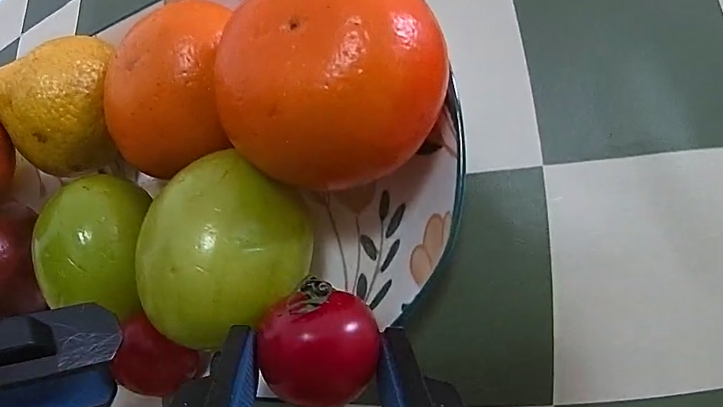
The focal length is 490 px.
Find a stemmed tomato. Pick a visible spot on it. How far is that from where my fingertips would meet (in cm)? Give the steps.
Where the fingertips would meet: pixel (318, 350), depth ≈ 12.9 cm
Stemmed tomato: pixel (318, 348), depth ≈ 10.7 cm
Ahead = object depth - fingertip depth = 10.7 - 12.9 = -2.2 cm
Right of the fingertips ≈ 0.0 cm
Down from the fingertips ≈ -0.7 cm
Total distance = √(ahead² + right² + down²) = √((-2.2)² + 0.0² + (-0.7)²) = 2.3 cm
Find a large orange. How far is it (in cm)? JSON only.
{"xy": [331, 70], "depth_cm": 10.5}
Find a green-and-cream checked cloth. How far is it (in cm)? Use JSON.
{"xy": [672, 35], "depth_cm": 12.2}
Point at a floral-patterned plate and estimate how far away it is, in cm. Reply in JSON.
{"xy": [429, 245], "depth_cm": 13.0}
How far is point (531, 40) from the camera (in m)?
0.145
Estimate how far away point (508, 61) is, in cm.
14.8
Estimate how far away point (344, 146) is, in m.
0.112
